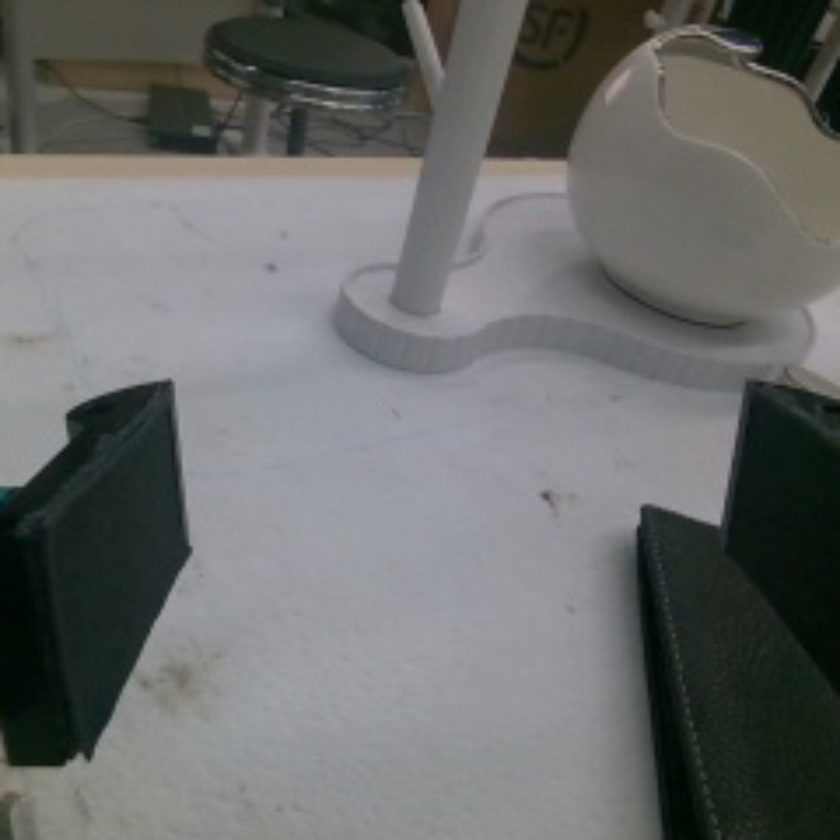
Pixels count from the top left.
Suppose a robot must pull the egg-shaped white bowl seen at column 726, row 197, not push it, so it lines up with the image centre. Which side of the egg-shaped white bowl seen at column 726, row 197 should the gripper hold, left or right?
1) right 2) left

2)

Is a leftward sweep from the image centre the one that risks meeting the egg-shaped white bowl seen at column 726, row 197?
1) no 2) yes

1)

